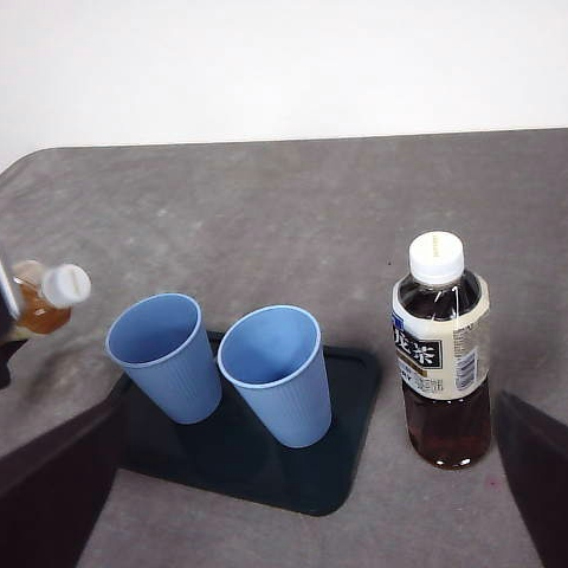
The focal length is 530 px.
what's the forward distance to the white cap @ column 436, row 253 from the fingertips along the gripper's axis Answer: Approx. 18.7 cm.
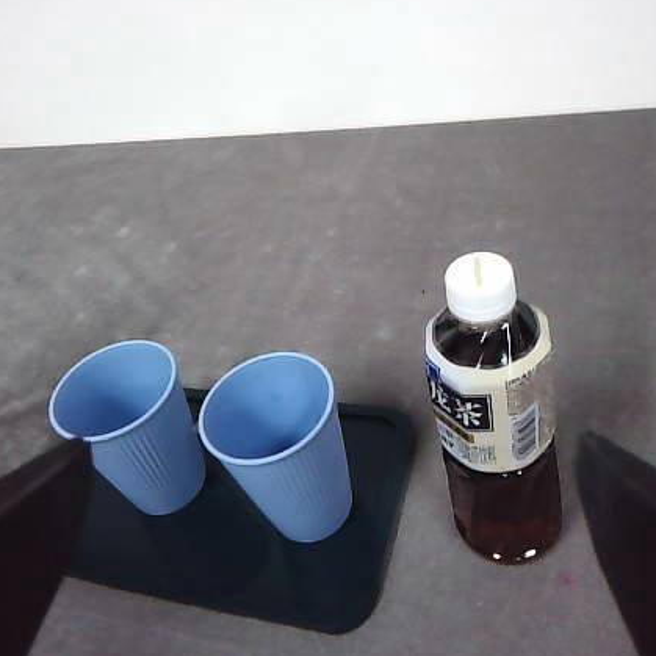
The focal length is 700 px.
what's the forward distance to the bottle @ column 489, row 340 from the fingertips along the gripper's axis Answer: Approx. 18.4 cm.
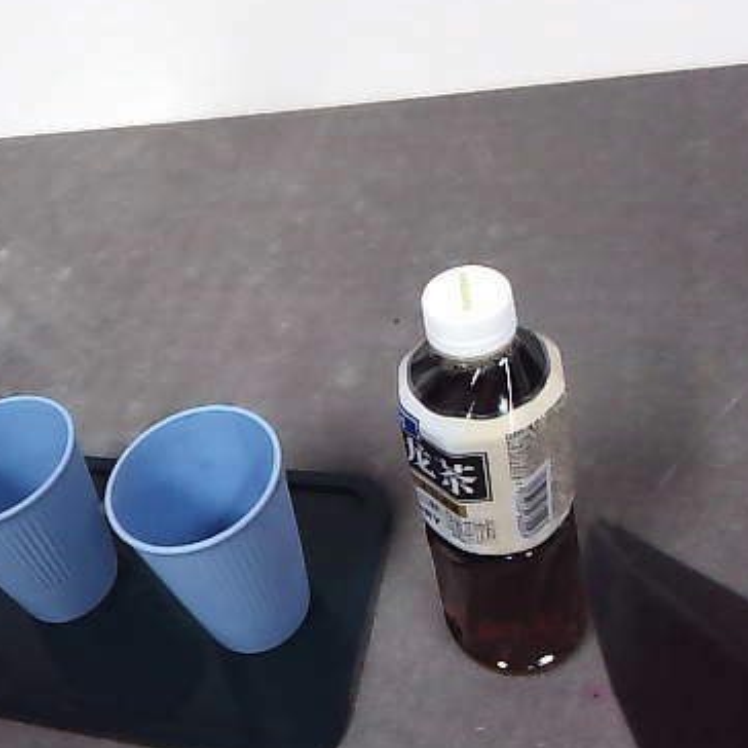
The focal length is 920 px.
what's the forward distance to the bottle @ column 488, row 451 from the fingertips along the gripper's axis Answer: Approx. 17.9 cm.
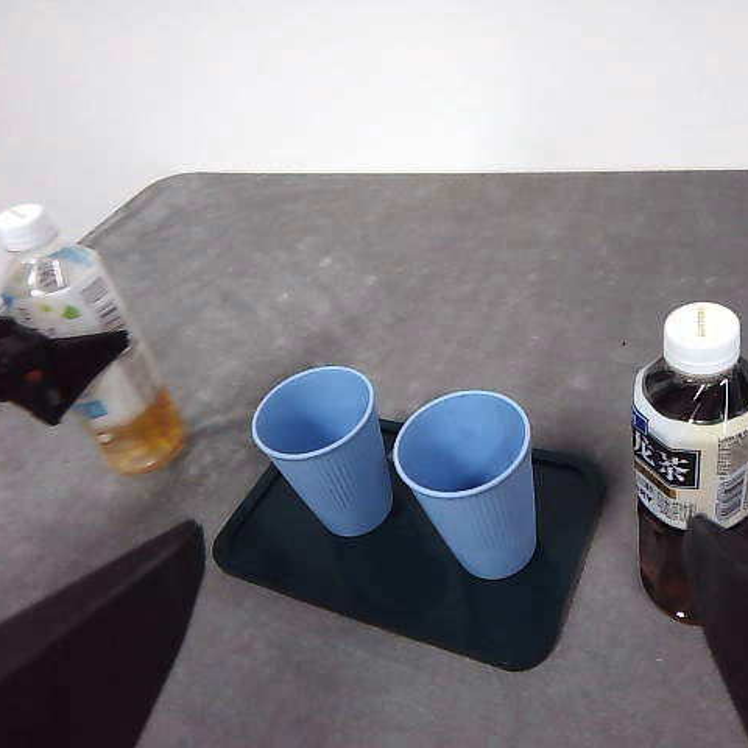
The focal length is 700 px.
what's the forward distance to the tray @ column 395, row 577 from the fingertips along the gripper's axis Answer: Approx. 29.2 cm.
